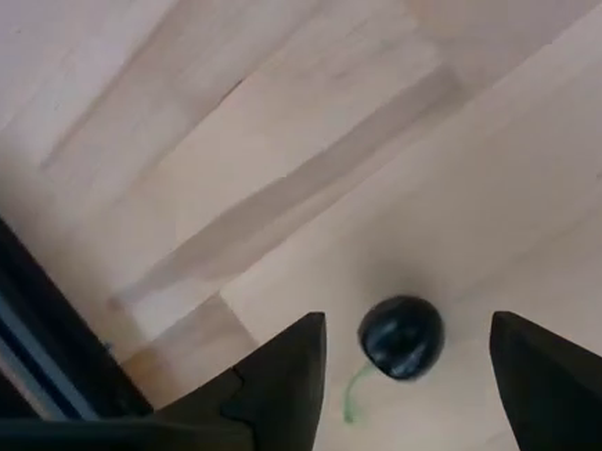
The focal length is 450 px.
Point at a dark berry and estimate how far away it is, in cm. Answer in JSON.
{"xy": [400, 339], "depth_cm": 13.0}
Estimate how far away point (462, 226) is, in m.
0.132
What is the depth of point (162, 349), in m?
0.163
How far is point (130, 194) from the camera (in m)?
0.150
